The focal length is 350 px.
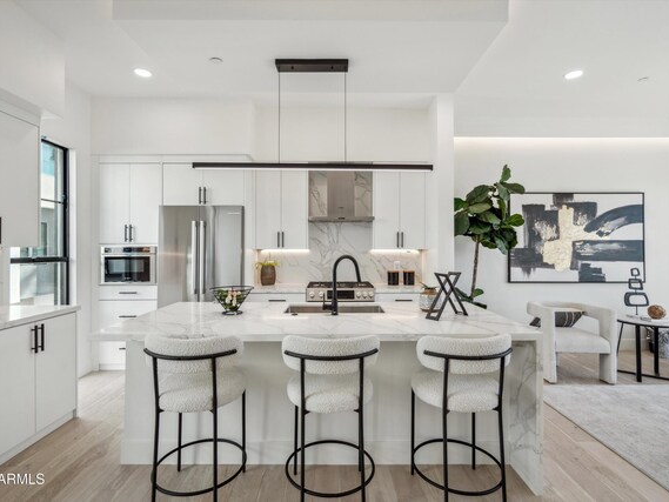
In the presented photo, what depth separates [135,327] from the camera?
2146 millimetres

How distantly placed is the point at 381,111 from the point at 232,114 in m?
1.88

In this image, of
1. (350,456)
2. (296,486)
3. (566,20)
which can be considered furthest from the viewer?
(566,20)

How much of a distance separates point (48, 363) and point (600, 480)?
12.9 ft

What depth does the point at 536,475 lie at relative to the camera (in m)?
2.08

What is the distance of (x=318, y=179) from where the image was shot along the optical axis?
4.66 m

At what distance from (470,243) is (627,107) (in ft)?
8.42

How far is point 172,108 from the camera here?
4.22 m

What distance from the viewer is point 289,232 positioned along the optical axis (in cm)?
450

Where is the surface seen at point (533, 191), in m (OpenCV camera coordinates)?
(2.84, -0.86, 5.03)

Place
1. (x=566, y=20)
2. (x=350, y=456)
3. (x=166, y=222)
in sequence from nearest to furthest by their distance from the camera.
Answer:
(x=350, y=456) → (x=566, y=20) → (x=166, y=222)

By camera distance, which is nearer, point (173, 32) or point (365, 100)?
point (173, 32)

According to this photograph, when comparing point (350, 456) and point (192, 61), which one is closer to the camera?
point (350, 456)

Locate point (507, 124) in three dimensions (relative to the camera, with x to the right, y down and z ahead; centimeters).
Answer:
(237, -174, 483)

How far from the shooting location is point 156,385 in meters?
1.90

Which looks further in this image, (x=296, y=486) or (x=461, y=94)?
(x=461, y=94)

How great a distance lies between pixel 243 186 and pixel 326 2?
2.37 m

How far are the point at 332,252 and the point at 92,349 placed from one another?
315cm

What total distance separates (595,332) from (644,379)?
113cm

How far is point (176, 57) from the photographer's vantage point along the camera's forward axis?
9.04 ft

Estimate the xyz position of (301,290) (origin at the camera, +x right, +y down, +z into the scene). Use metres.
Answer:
(-0.40, 0.49, 4.33)

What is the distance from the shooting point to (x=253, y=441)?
2.36 metres

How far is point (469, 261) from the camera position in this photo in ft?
16.5
